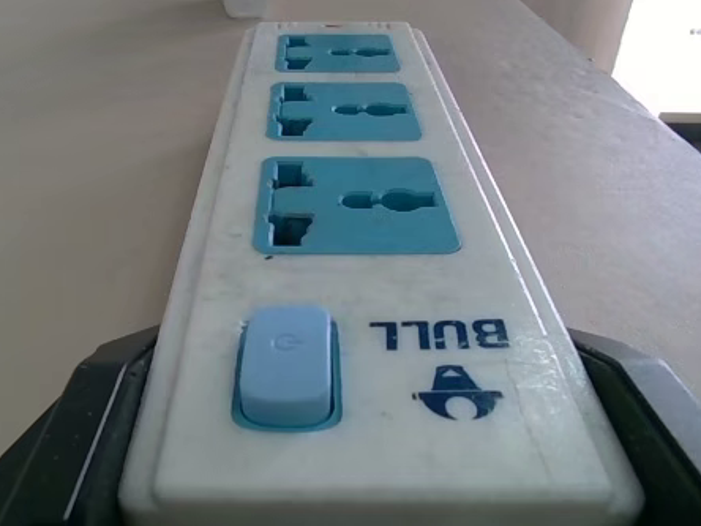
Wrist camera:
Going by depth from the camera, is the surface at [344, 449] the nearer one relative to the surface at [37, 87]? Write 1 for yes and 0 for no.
1
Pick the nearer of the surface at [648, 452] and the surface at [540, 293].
The surface at [648, 452]
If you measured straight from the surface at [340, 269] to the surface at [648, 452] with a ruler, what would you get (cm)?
4.6 centimetres
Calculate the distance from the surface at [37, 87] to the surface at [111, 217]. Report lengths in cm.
10.1 centimetres
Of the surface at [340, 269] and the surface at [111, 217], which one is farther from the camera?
The surface at [111, 217]
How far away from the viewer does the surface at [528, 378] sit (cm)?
7.7 centimetres
